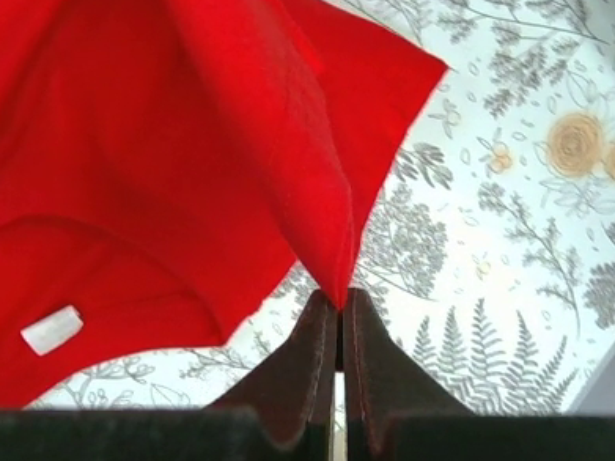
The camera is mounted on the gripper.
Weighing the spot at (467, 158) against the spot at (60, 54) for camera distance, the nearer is the spot at (60, 54).
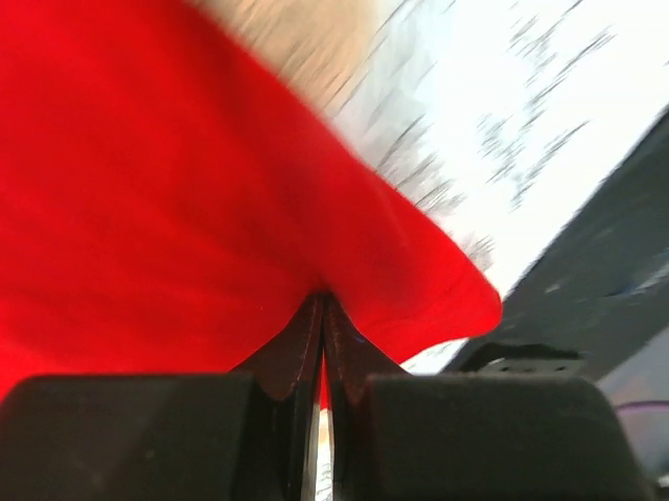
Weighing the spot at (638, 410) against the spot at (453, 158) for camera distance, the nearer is the spot at (453, 158).
